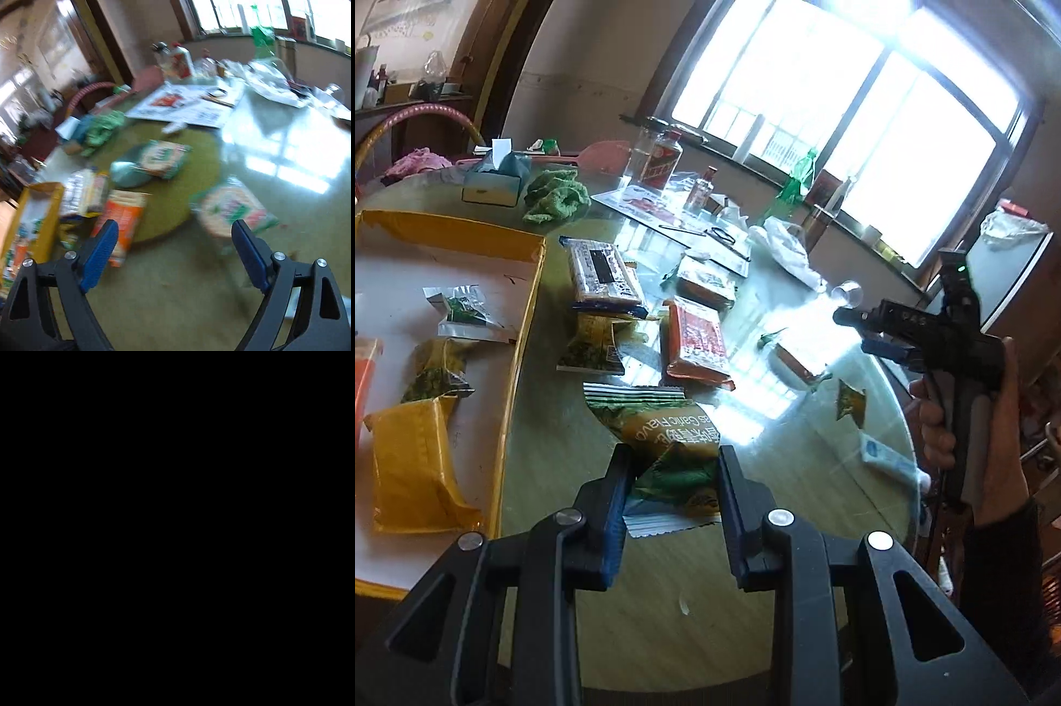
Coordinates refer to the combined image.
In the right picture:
Input: Which one is deeper in the image, the tissue box at x=494, y=180 or the small yellow-green packet at x=594, y=345?
Output: tissue box
Input: Which one is deeper in the image, the blue-edged cracker pack at x=605, y=274 or the green cloth at x=556, y=196?
Output: green cloth
Input: Which one is deeper in the image, the small green packet at x=849, y=402 or the orange cracker pack at x=695, y=340?
Output: small green packet
Input: Which one is deeper in the image, the white sachet at x=887, y=459 or the yellow packet at x=406, y=456?
Output: white sachet
Input: Which one is deeper in the image, the point at x=552, y=467 or the point at x=875, y=260?
Output: point at x=875, y=260
Input: Which one is deeper in the image, the point at x=876, y=222 or the point at x=557, y=353?
Output: point at x=876, y=222
Input: Depth check: which is nearer the camera, the point at x=687, y=361 or the point at x=571, y=103?
Output: point at x=687, y=361
